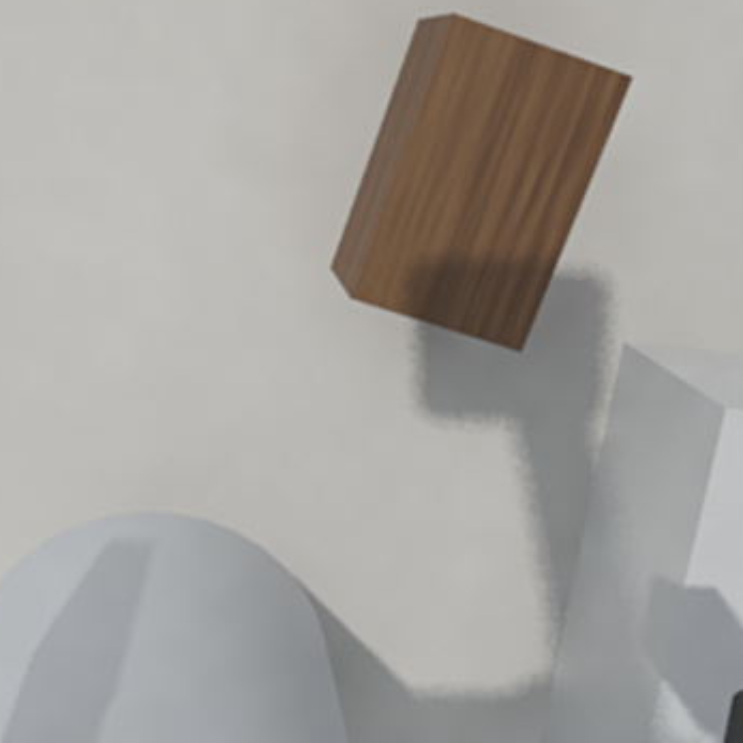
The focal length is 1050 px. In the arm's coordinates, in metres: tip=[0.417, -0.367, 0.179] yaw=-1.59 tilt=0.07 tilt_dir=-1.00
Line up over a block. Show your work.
Block: at (476, 178)
Going straight down, the gripper lands at: (278, 447)
Gap right in the picture ~ 0.028 m
Gap up in the picture ~ 0.057 m
Picture right, in the arm's axes = (cos(yaw), sin(yaw)) = (cos(-1.59), sin(-1.59)) = (-0.019, -1.000)
Picture up, in the arm's axes = (-sin(yaw), cos(yaw)) = (1.000, -0.019)
Move = gap right * picture right + gap up * picture up = 0.028 * (-0.019, -1.000) + 0.057 * (1.000, -0.019) = (0.056, -0.029) m
New position = tip + move = (0.417, -0.367) + (0.056, -0.029) = (0.473, -0.396) m
Distance to move = sqrt(0.056**2 + (-0.029)**2) = 0.063 m
Lined up to begin with (within 0.02 m)? 0.063 >= 0.02, so no
